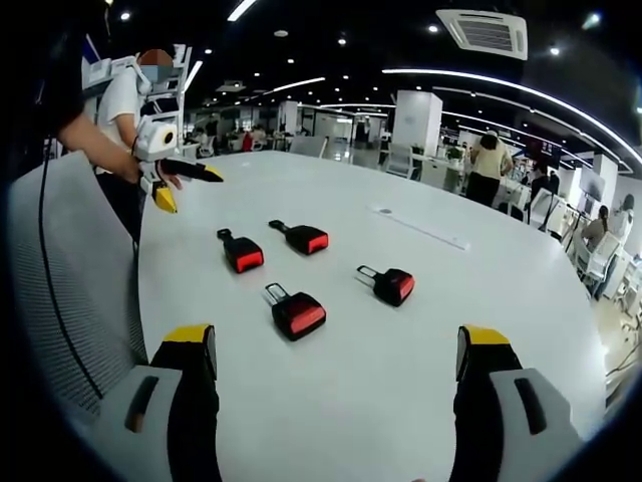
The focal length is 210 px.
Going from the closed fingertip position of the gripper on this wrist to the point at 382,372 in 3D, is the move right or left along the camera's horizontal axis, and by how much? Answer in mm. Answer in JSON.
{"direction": "right", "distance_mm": 53}

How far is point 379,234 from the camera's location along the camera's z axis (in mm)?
480

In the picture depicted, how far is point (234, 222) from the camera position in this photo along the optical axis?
472 mm

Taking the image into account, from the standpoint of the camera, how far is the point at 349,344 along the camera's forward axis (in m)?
0.22

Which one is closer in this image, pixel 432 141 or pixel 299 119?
pixel 432 141

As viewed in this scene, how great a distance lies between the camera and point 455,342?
215mm

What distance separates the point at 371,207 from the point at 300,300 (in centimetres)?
46.2

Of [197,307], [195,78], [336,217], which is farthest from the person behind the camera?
[195,78]

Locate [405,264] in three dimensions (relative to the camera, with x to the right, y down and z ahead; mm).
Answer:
(143, 47, 373)

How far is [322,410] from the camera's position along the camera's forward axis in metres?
0.15

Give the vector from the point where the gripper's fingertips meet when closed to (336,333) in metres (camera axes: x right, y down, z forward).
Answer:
(0.006, 0.049, 0.106)

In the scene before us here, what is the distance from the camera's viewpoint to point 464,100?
3.80 m

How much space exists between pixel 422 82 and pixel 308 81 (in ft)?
10.24

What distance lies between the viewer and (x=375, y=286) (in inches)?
11.50

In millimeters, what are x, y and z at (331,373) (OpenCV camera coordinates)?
(3, 135, 185)

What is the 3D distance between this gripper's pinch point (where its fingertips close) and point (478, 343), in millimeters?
87

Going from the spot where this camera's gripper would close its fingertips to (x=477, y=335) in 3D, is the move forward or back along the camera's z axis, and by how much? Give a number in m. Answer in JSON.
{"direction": "back", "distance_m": 0.043}

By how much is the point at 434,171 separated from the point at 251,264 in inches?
149.38

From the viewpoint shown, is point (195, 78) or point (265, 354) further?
point (195, 78)

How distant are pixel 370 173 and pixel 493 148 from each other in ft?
5.84

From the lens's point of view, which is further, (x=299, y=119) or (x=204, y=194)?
(x=299, y=119)

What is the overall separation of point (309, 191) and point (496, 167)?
226.4 cm

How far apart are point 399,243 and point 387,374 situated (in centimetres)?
31.0

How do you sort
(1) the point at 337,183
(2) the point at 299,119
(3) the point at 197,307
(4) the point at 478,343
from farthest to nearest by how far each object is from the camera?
1. (2) the point at 299,119
2. (1) the point at 337,183
3. (3) the point at 197,307
4. (4) the point at 478,343

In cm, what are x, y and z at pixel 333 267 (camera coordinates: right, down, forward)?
(0.9, 4.7, 34.9)

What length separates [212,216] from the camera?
1.635ft

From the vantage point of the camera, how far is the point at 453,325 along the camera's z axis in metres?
0.24
